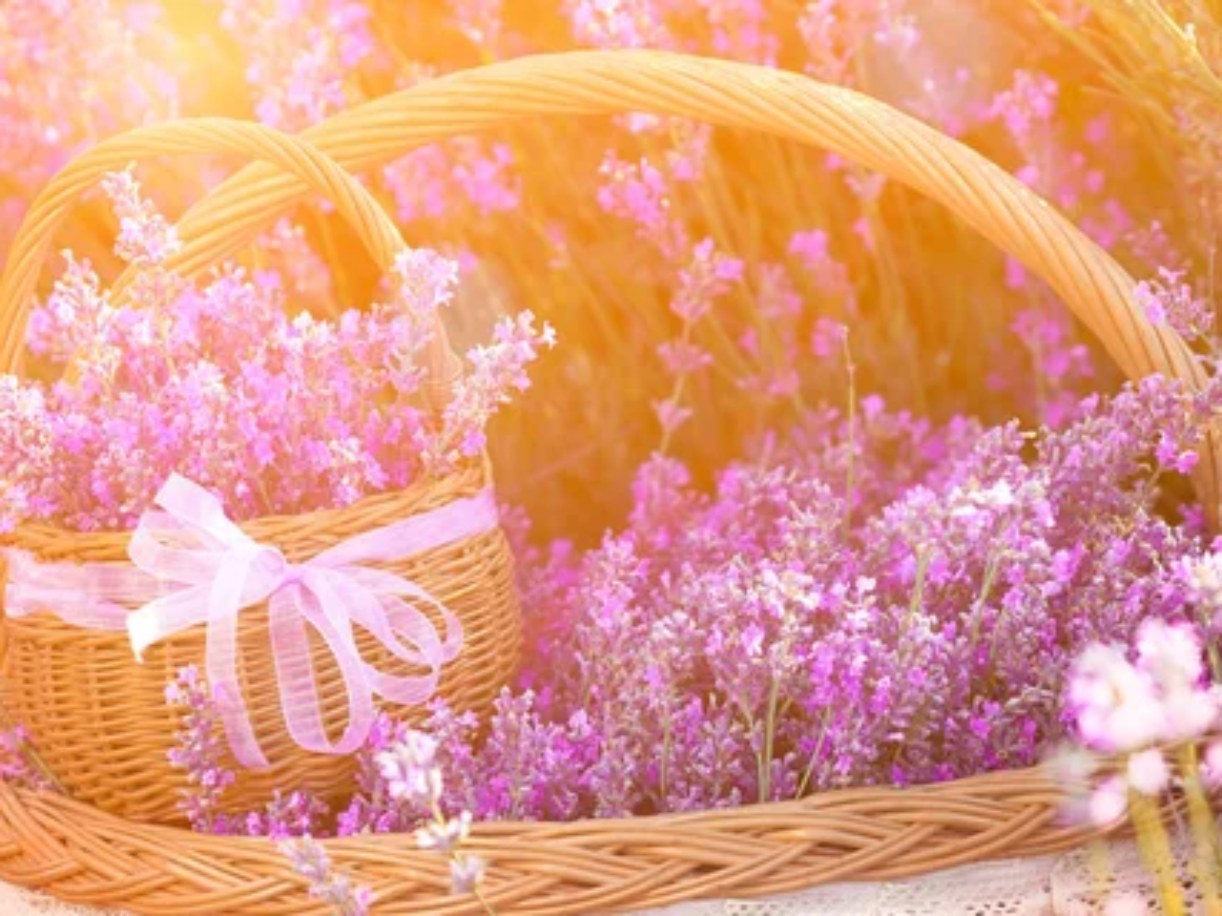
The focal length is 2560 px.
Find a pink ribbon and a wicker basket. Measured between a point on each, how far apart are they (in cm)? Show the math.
Pink ribbon: at (299, 596), depth ≈ 89.5 cm
Wicker basket: at (121, 688), depth ≈ 90.5 cm
Offset in the image plane ≈ 7.2 cm
Depth offset = 90.5 − 89.5 = 1.0 cm
Total distance = √(offset in the image plane² + depth offset²) = √(7.2² + 1.0²) = 7.3 cm
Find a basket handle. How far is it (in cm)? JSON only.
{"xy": [791, 121], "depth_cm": 93.6}
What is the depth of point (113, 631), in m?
0.900
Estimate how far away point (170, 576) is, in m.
0.885
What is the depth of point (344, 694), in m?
0.915
